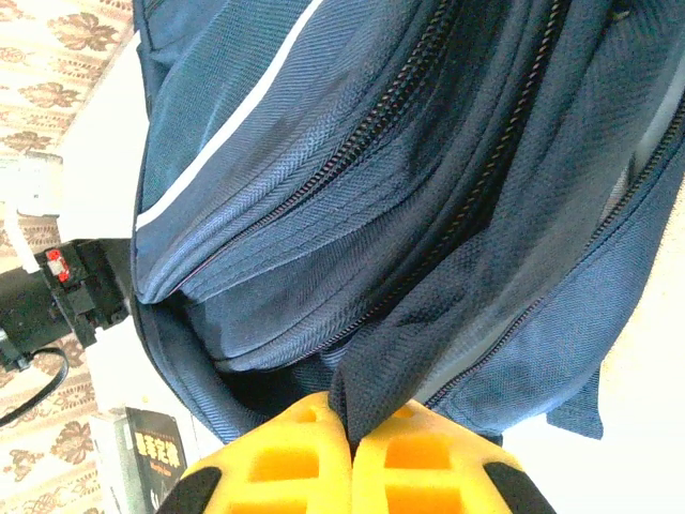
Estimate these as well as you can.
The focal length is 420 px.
**How far does the camera sit from point (628, 293)?**
15.8 cm

**In this picture, how far from the camera is point (26, 425)?**
63.7 cm

**Depth of point (20, 41) from the viewer?**
46.2 cm

**Depth comparison between point (81, 186) and point (470, 456): which is farther?**
point (81, 186)

**In this image, is point (31, 457) over 100 cm away from the camera? Write 1 for yes and 0 for no.**
0

**I want to know how far point (576, 497) is from the camera.**
20.3 cm

**I want to know how far point (26, 425) is from point (31, 457).**
4.9 cm

